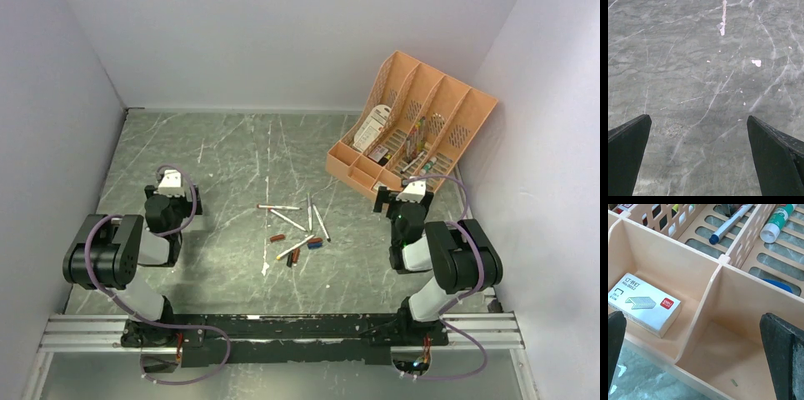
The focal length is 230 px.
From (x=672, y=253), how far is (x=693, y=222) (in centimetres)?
13.6

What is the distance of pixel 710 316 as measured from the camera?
19.4cm

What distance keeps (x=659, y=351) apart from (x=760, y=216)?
14.6cm

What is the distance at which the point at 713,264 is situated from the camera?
0.484 feet

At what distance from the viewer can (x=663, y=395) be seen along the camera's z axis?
7.42 inches

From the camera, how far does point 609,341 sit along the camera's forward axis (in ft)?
0.42

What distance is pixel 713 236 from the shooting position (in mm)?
262

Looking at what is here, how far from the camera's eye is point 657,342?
7.22 inches

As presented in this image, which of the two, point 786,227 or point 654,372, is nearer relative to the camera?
point 654,372

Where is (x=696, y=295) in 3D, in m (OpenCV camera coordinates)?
(-0.008, -0.006, 0.194)

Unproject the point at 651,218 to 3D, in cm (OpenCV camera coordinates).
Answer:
(-4.8, -7.3, 19.4)

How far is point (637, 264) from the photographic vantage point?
19.5cm

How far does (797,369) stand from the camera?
9.5cm

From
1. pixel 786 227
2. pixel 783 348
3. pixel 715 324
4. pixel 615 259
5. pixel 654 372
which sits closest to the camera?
pixel 783 348

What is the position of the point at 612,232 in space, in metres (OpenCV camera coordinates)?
(-0.065, -0.048, 0.155)

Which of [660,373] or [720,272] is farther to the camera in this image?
[660,373]

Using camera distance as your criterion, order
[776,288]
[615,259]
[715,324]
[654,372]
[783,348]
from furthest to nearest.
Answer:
[715,324]
[654,372]
[615,259]
[776,288]
[783,348]

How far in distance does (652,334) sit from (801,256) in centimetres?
19.2

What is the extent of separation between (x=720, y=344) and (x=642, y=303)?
78mm

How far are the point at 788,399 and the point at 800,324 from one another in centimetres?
6.1

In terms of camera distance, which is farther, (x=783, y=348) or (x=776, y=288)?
(x=776, y=288)

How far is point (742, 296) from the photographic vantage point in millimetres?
160
